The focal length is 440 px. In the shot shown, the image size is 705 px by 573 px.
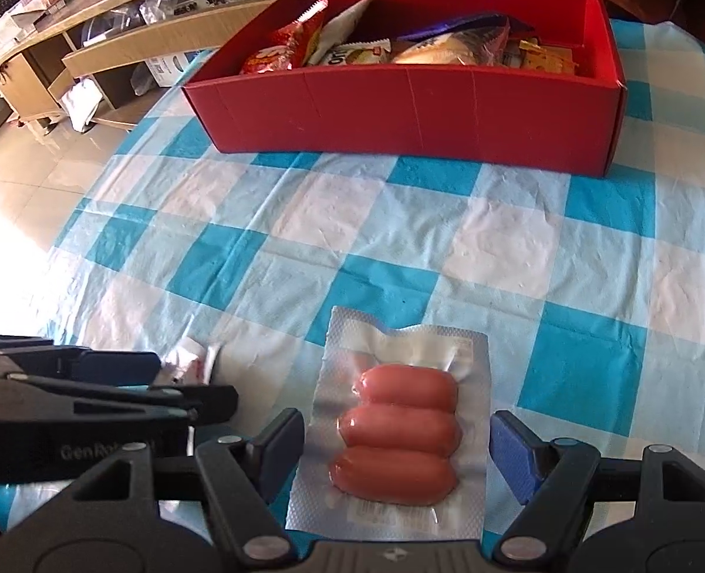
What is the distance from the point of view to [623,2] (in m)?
0.301

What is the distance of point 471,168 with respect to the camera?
0.258 meters

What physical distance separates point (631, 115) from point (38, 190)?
56.08 inches

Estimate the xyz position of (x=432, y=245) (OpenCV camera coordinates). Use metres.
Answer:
(0.043, -0.023, 0.235)

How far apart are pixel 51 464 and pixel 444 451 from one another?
11.9cm

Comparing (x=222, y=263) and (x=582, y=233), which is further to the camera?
(x=222, y=263)

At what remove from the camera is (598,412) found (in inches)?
6.57

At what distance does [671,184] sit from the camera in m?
0.214

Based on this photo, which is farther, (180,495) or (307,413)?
(307,413)

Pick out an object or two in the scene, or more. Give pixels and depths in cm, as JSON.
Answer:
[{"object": "vacuum-packed sausages", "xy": [397, 438], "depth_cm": 13.3}]

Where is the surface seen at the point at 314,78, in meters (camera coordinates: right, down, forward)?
(-0.025, -0.124, 0.241)

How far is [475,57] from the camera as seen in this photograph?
24.1cm

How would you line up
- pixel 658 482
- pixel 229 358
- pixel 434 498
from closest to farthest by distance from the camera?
1. pixel 658 482
2. pixel 434 498
3. pixel 229 358

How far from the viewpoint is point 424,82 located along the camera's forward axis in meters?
0.219

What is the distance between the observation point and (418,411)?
0.453 feet

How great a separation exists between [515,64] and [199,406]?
0.302 meters

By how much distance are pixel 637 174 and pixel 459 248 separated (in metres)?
0.128

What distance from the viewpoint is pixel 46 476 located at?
0.289 ft
